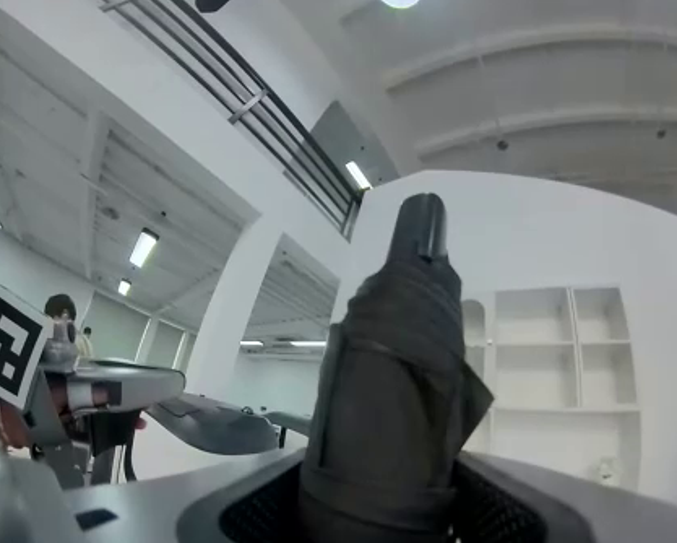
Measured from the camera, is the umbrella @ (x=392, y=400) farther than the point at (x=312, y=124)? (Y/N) N
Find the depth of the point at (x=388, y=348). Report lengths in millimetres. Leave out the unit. 83
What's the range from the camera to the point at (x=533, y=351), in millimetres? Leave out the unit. 979
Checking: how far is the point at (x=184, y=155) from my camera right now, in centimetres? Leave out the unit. 159.1
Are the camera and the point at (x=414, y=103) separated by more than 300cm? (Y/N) Y
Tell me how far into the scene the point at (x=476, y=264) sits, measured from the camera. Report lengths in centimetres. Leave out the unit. 163.6
